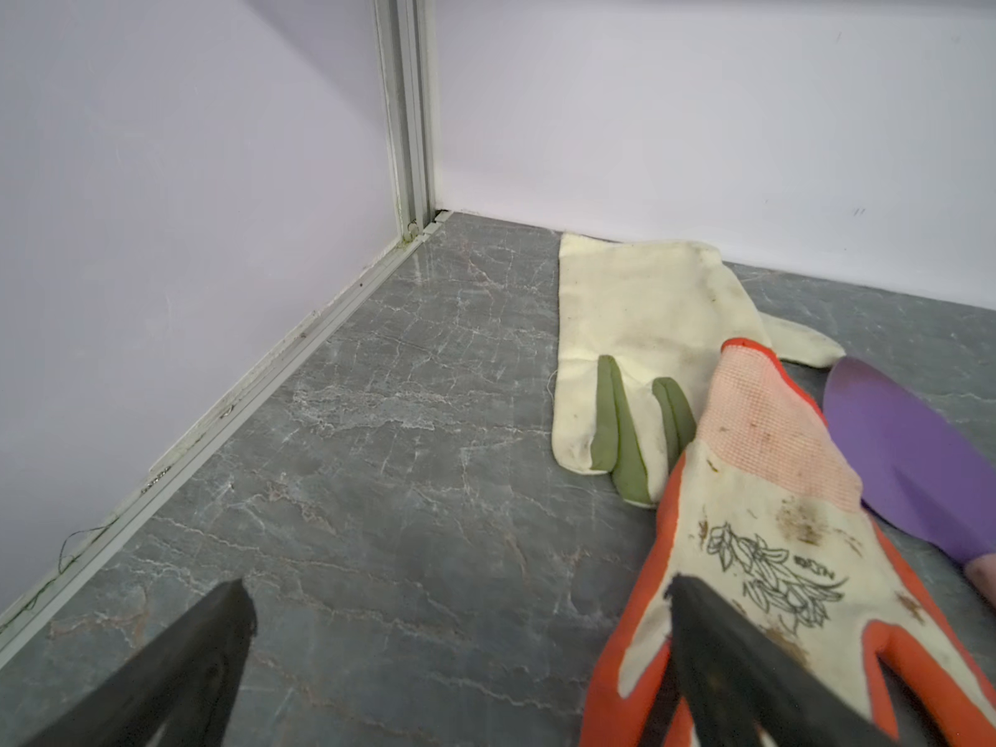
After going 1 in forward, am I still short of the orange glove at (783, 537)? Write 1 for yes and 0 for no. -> 1
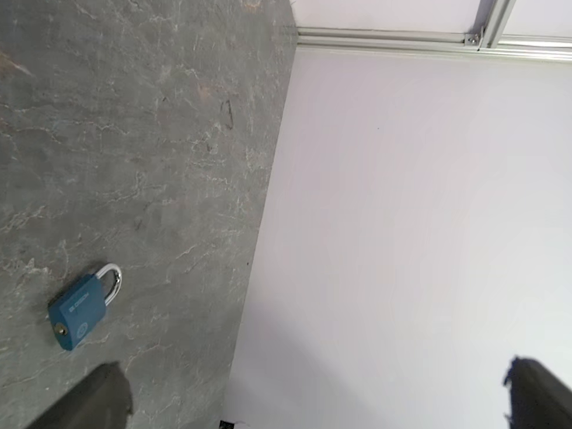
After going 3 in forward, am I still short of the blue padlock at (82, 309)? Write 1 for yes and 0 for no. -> 1
